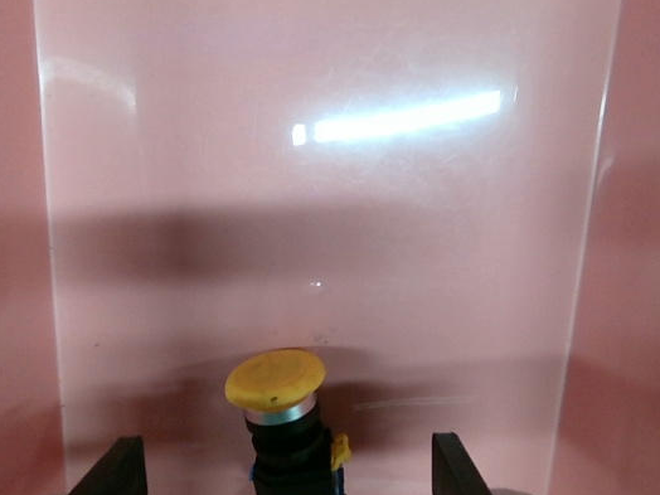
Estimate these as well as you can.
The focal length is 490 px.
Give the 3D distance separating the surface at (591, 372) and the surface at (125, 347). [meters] Roughly 0.189 meters.
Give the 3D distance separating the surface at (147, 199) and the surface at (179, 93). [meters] Roughly 0.043 meters.
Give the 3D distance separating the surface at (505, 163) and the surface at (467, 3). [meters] Roughly 0.060 meters.
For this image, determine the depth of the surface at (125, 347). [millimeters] Roughly 206 millimeters.
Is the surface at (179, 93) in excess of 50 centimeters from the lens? No.
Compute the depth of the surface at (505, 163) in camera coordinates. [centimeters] Roughly 19.1 centimeters.
